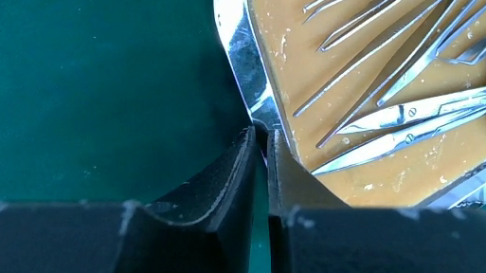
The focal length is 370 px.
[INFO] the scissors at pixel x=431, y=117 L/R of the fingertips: right
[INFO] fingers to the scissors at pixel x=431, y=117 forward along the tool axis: 4 cm
